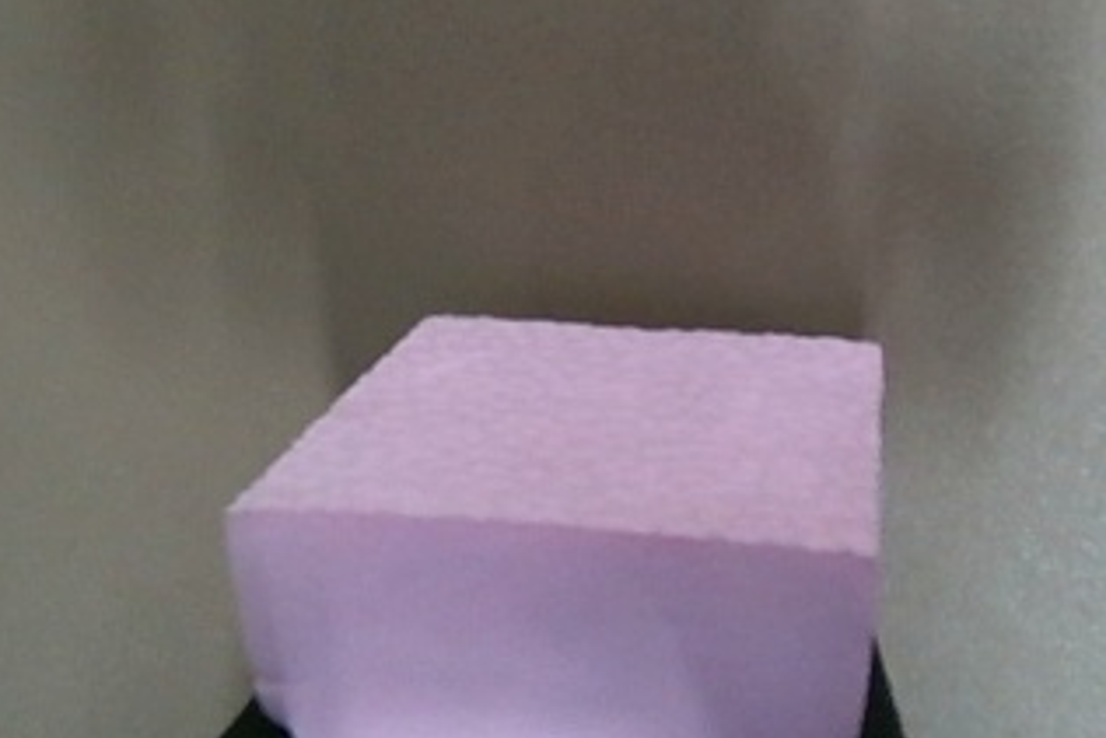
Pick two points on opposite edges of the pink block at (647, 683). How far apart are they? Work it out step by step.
Real size ≈ 5.5 cm
Edges: (257, 683), (862, 683)
Size in the image = 862 − 257 = 605 px
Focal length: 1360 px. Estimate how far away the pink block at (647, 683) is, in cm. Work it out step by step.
Distance = focal length × real size / size in the image = 1360 × 5.5 / 605 = 12.4 cm
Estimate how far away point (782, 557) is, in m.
0.113
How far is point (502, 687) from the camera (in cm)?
11.9
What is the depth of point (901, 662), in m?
0.186
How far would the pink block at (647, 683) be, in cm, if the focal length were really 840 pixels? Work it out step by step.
Distance = focal length × real size / size in the image = 840 × 5.5 / 605 = 7.6 cm
